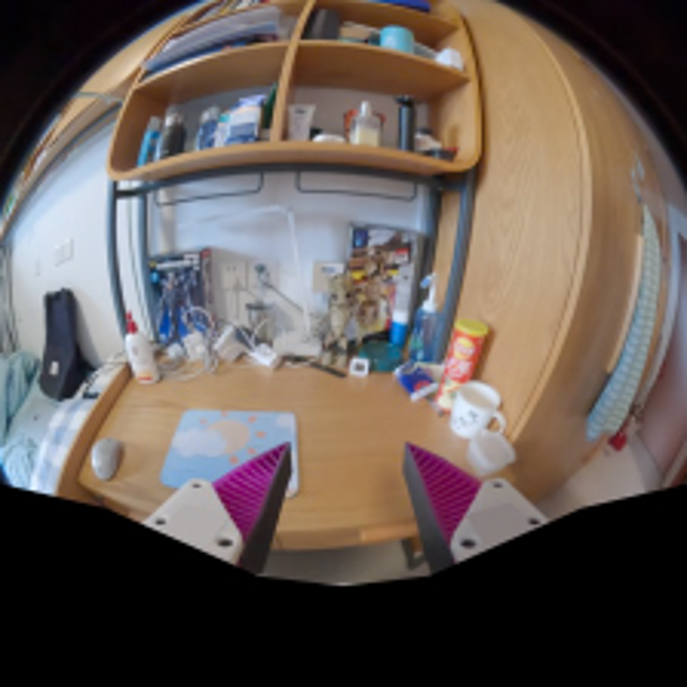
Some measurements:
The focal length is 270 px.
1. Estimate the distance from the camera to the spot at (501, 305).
0.484 meters
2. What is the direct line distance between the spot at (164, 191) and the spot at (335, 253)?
0.583 meters
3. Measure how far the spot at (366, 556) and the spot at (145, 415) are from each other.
1.001 meters
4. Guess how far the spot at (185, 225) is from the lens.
0.648 meters
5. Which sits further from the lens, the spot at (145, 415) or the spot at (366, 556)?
The spot at (366, 556)
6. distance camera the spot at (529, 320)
0.404 meters
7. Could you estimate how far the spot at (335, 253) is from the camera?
0.765 meters
